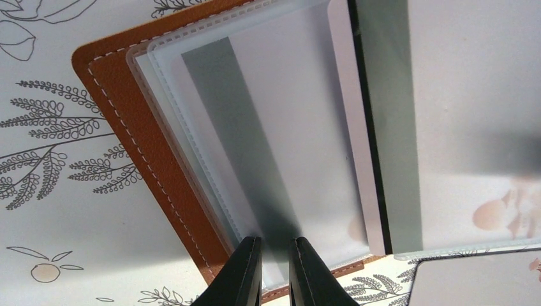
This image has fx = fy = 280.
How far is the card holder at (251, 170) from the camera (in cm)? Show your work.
True size ≈ 7.1 cm
Opposite edges: (147, 182), (362, 109)
Size in the image = √((362 - 147)² + (182 - 109)²) = 227 px
Depth = focal length · true size / size in the image = 280 · 7.1 / 227 = 8.8 cm
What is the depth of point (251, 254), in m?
0.080
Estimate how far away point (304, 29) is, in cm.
7.5
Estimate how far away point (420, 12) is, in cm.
8.1
